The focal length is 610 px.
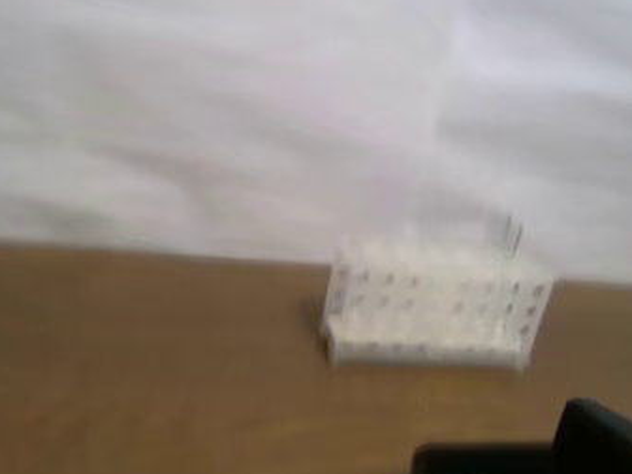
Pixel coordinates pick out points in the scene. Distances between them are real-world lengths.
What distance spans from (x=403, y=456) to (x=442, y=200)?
1.129 feet

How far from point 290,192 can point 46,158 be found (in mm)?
258

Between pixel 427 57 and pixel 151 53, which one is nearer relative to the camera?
pixel 151 53

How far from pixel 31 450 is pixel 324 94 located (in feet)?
1.392

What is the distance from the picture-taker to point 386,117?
2.141 ft

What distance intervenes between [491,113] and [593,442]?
62.9cm

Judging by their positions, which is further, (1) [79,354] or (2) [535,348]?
(2) [535,348]

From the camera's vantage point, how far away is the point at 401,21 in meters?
0.614

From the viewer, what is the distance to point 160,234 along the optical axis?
652 mm

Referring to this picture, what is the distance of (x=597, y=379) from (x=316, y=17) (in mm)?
425

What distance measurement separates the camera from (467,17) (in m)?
0.628

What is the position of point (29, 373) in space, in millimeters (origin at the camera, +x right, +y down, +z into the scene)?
(-211, 100, 431)

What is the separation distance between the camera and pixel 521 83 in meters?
0.671

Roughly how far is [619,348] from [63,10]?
632 millimetres

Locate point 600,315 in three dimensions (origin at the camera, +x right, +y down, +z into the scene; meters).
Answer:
(0.311, 0.085, 0.710)

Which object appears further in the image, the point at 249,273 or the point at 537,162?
the point at 537,162

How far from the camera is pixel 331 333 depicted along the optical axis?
0.523m

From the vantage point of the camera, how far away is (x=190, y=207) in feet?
2.121

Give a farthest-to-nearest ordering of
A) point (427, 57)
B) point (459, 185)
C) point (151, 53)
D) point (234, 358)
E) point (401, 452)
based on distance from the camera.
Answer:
1. point (459, 185)
2. point (427, 57)
3. point (151, 53)
4. point (234, 358)
5. point (401, 452)

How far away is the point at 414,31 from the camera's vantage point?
0.621 meters

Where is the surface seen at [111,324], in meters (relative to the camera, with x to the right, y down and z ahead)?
(-0.176, 0.075, 0.512)

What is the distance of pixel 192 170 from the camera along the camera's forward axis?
2.066 feet

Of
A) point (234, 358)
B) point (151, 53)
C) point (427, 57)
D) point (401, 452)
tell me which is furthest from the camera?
point (427, 57)
